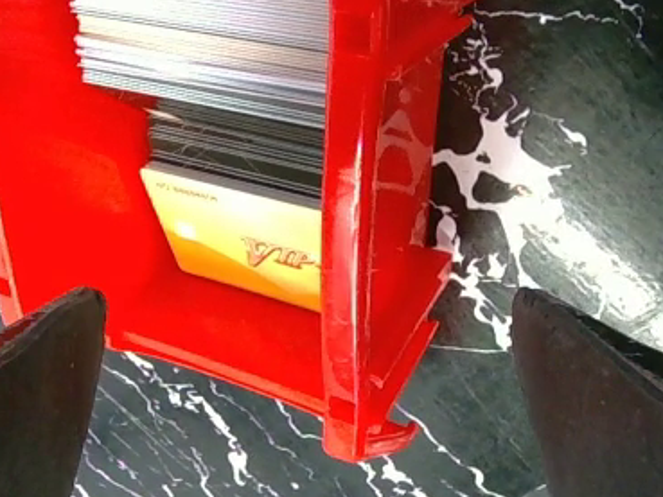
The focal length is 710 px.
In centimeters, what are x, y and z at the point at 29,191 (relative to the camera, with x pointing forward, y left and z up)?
(20.0, 8.7, 1.7)

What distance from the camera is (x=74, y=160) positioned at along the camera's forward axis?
8.29 inches

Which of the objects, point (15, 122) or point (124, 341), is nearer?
point (15, 122)

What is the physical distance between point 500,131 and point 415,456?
0.138 m

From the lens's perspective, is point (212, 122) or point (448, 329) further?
point (448, 329)

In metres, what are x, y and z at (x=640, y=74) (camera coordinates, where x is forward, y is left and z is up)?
(0.179, -0.079, 0.045)

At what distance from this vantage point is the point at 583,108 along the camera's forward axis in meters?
0.190

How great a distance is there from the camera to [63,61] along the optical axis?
0.196 m

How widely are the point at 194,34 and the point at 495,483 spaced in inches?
7.61

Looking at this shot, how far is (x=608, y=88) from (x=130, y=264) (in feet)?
0.544

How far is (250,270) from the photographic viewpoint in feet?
0.820

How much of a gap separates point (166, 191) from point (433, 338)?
105 mm

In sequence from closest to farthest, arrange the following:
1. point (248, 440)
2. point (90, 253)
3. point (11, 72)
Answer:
point (11, 72), point (90, 253), point (248, 440)

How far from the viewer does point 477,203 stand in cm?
21.6

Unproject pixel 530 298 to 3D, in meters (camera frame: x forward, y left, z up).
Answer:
(0.140, -0.039, -0.010)

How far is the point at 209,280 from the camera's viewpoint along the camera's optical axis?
26.7cm

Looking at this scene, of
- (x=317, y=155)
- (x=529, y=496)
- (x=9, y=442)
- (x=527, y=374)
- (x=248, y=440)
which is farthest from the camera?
(x=248, y=440)

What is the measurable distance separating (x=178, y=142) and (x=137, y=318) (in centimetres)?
6.7

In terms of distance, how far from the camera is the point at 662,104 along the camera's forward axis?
18.1cm

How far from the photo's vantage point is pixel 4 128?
7.34 inches

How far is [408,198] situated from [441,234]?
0.029 m

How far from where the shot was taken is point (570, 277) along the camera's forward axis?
0.214 m

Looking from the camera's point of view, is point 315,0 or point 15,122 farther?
point 15,122
